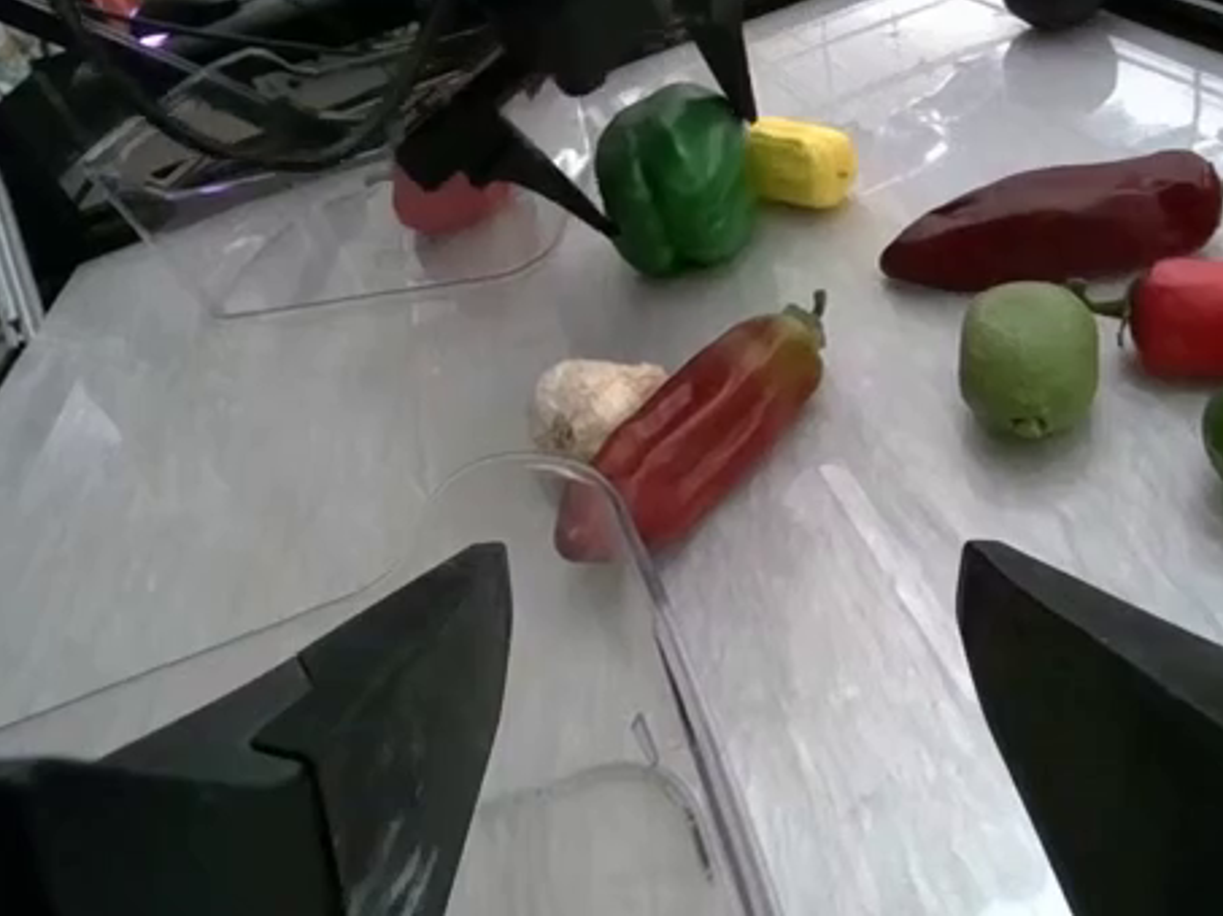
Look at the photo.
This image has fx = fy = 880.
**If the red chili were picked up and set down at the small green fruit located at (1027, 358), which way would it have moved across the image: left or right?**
right

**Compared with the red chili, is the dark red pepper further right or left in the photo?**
right

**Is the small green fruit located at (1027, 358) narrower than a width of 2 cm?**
no

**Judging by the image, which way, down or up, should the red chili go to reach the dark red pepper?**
up

